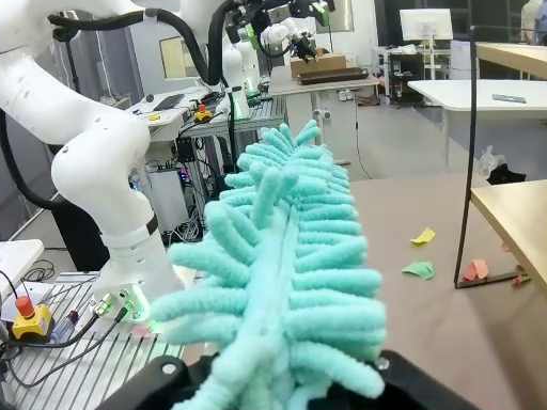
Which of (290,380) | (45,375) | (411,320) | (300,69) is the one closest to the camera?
(290,380)

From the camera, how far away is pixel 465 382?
1.225ft

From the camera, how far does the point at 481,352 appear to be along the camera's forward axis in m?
0.404

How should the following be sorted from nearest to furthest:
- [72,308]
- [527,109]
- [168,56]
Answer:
[72,308], [527,109], [168,56]

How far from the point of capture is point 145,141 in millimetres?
687

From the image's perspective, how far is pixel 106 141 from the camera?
1.975ft

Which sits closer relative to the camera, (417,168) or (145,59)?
(417,168)

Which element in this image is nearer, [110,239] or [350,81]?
[110,239]

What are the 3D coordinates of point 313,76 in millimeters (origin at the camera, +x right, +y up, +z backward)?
(227, 724, -2076)

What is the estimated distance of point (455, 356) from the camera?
0.411 m

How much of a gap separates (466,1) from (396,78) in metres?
2.358

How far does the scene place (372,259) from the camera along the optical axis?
61.2cm

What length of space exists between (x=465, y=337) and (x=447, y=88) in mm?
1567

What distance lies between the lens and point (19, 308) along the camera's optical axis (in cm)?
68.0

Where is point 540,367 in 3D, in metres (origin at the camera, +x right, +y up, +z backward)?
(0.325, -0.197, -0.358)

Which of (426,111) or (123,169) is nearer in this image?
(123,169)

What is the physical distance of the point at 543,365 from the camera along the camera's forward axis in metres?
0.359

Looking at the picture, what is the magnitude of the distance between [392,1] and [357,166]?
3.869m

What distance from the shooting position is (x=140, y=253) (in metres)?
0.702

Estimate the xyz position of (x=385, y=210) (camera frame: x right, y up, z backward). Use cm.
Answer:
(22.2, -1.2, -74.4)

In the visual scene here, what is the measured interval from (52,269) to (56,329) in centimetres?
187.3

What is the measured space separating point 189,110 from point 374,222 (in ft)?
5.863

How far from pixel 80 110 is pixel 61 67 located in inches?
144.29
